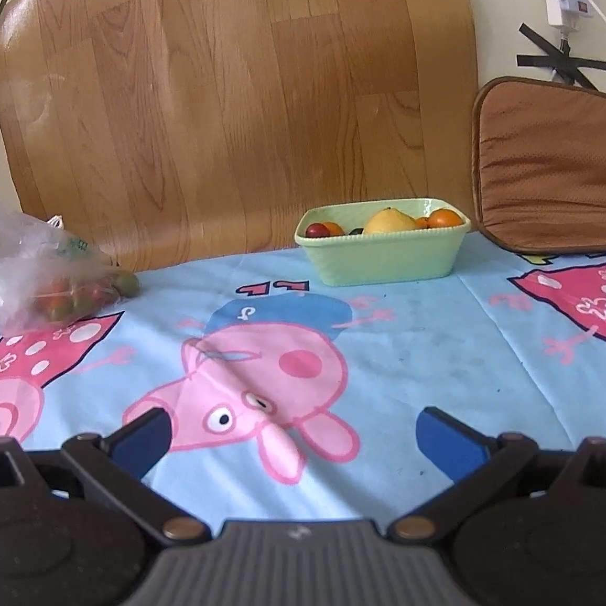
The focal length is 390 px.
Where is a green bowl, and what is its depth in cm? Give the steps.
Location: (381, 259)
Endpoints: (303, 249), (465, 233)
Apparent size = √((465 − 303)² + (249 − 233)²) = 163 px
Real size ≈ 15.1 cm
Depth = focal length × real size / apparent size = 390 × 15.1 / 163 = 36.1 cm
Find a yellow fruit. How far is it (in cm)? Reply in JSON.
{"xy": [388, 220], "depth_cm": 35.5}
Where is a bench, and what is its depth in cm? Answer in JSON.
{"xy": [446, 338], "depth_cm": 26.7}
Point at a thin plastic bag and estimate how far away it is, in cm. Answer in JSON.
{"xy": [26, 270], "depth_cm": 36.6}
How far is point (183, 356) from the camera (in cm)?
29.4
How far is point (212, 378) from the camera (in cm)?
25.9
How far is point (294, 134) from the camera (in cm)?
48.0
